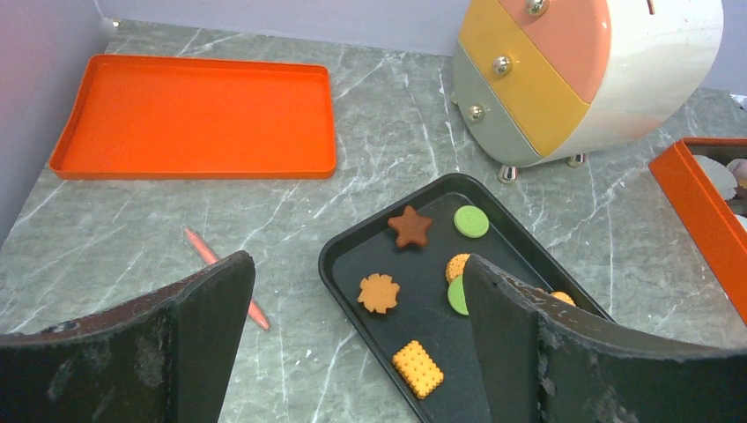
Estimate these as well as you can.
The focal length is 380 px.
Along where the gripper points, the separation between its tips and the green round at pixel (470, 218) is 22 cm.
Along the gripper's pointing direction, the star at pixel (410, 225) lies ahead of the fingertips by 19 cm.
Ignoring sideways offset, the baking tray at pixel (180, 118) is ahead of the fingertips along the gripper's axis by 33 cm.
Relative to the end effector, the green round at pixel (470, 218) falls on the right.
